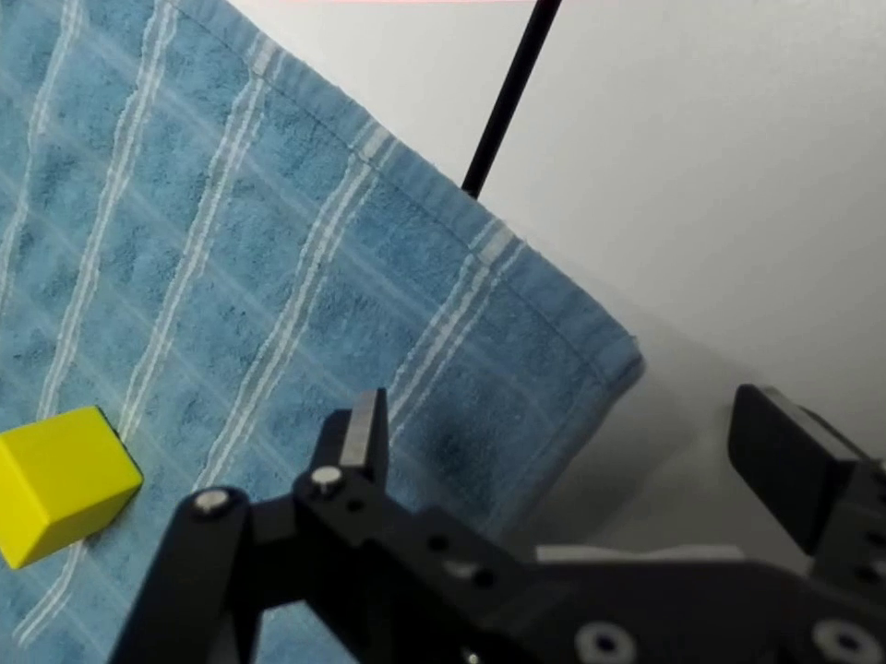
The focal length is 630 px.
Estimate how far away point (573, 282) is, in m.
0.191
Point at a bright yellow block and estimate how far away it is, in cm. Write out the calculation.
Pixel: (57, 478)
Opposite edges: (25, 426), (81, 538)
Apparent size = √((81 - 25)² + (538 - 426)²) = 125 px
Actual size ≈ 6.1 cm
Depth = focal length · actual size / apparent size = 630 · 6.1 / 125 = 30.7 cm
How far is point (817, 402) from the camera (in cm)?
16.5
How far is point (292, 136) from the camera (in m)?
0.237
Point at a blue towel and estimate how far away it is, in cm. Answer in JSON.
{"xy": [188, 259], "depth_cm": 27.6}
